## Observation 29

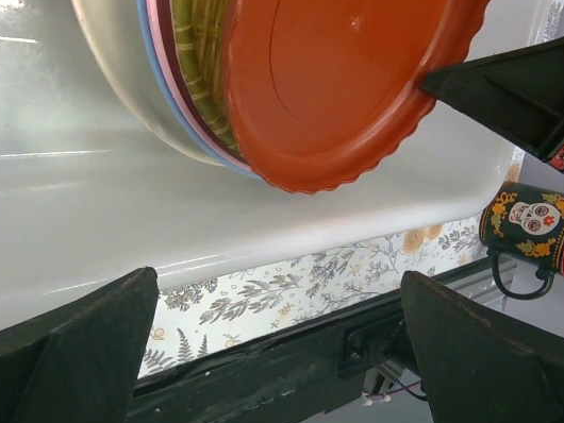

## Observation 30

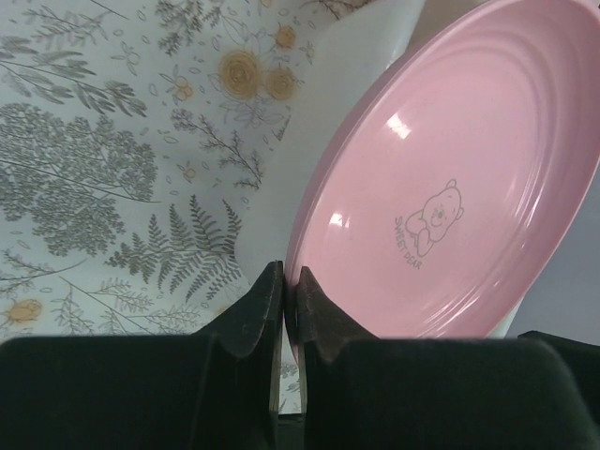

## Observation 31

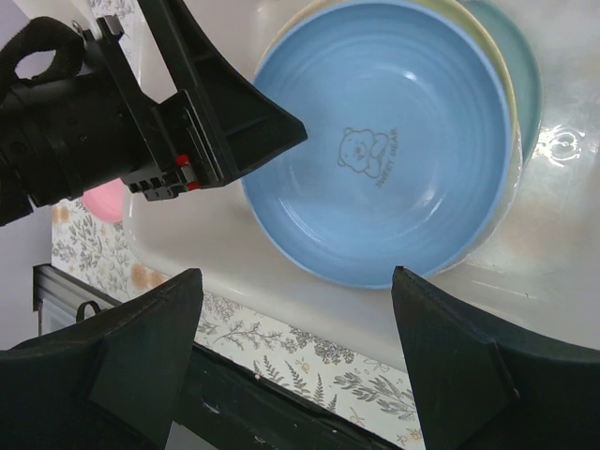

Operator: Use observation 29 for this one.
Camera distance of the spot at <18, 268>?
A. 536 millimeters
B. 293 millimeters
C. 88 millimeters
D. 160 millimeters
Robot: D
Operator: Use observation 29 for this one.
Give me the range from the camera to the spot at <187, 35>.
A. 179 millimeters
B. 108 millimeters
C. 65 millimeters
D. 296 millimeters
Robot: A
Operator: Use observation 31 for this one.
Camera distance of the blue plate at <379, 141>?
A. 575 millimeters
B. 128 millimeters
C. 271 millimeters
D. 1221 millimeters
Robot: C
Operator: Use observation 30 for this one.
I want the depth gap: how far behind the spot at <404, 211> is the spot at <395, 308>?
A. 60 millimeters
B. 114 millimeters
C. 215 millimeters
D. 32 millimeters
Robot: D
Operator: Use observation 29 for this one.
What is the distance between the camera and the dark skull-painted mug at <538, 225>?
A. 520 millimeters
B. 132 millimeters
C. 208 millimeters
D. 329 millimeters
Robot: A
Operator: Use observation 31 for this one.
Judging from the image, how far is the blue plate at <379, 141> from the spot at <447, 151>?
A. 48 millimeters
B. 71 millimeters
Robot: A
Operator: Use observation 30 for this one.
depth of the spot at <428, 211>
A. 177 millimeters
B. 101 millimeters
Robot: A
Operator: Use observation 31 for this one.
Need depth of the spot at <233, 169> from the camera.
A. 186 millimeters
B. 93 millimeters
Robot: A
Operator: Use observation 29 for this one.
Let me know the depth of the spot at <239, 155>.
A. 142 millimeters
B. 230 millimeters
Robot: B
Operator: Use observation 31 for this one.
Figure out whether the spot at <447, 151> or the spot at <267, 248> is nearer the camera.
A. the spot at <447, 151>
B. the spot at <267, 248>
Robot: A
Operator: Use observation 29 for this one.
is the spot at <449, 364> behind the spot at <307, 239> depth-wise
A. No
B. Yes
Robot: A
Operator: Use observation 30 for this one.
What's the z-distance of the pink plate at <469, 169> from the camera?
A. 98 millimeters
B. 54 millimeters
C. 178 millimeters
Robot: C
